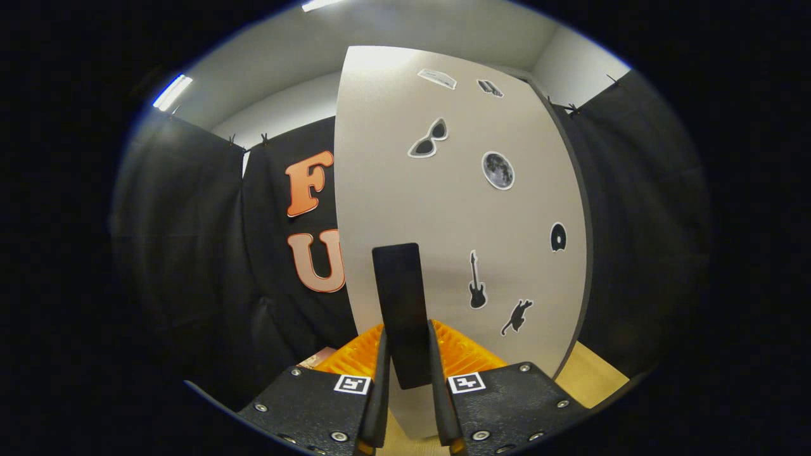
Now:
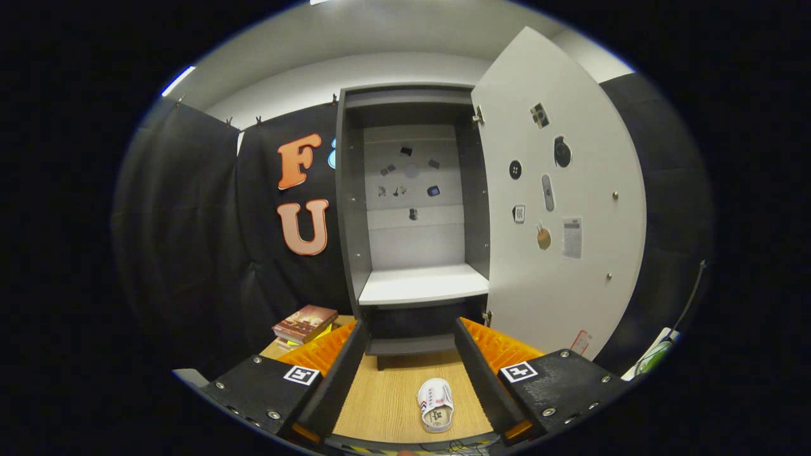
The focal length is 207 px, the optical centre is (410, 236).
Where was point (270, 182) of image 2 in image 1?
[279, 208]
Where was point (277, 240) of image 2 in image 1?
[290, 274]
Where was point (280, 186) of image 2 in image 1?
[289, 213]
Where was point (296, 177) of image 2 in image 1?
[307, 202]
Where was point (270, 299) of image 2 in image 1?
[286, 336]
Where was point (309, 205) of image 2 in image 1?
[323, 236]
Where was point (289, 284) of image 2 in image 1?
[307, 321]
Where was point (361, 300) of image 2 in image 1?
hidden
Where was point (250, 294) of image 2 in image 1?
[263, 326]
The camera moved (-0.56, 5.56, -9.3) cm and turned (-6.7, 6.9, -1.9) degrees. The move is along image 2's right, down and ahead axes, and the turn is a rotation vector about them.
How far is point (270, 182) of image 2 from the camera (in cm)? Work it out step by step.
In image 1: (279, 208)
Lens distortion: too large to triangulate
Depth by eye ~ 78.1 cm
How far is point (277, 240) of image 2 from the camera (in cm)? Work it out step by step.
In image 1: (290, 274)
Lens distortion: too large to triangulate
Depth by eye ~ 83.3 cm
